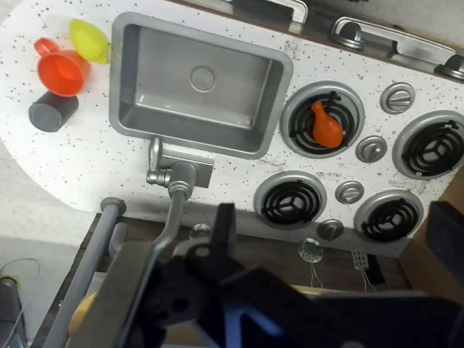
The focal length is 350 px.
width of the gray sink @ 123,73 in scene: 25 cm
